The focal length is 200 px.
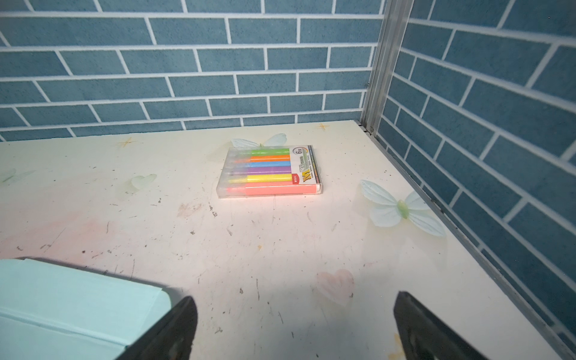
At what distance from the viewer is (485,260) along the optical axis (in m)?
0.270

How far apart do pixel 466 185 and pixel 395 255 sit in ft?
0.551

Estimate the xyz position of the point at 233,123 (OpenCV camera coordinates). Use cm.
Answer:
(-13.6, -13.8, 46.5)

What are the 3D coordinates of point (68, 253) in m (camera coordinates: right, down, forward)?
(-0.238, 0.064, 0.215)

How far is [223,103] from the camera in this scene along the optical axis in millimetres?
434

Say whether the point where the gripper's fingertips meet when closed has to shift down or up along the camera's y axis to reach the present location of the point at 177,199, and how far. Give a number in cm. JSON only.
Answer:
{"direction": "up", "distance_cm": 3.6}

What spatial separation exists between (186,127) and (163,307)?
37.5cm

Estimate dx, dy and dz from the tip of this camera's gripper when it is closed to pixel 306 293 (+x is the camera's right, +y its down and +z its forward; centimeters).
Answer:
(1.3, 4.1, 9.4)

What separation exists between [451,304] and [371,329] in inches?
3.17

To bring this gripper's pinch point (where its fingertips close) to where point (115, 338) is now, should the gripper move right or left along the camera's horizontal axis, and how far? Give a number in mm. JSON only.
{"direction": "left", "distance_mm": 141}

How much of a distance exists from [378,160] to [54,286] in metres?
0.422

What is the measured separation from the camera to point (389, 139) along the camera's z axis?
1.489 feet

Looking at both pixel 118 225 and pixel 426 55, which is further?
pixel 426 55

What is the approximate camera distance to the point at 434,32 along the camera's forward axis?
1.037 ft

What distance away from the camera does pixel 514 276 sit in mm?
238

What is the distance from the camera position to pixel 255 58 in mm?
394

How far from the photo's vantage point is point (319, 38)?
1.286 feet

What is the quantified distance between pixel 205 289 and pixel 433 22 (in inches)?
18.26

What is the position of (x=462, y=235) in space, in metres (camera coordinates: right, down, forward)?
(0.247, 0.064, 0.297)

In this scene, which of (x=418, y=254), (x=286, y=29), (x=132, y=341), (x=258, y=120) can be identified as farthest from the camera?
(x=258, y=120)

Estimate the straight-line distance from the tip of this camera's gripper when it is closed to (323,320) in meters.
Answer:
0.099

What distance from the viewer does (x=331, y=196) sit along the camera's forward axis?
283 mm

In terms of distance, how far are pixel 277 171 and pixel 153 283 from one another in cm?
18.3

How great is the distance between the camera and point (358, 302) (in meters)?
0.183

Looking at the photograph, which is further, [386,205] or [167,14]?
[167,14]

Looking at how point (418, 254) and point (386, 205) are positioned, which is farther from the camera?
point (386, 205)

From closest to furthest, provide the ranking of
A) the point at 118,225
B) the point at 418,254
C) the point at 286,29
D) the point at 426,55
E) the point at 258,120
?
the point at 418,254, the point at 118,225, the point at 426,55, the point at 286,29, the point at 258,120
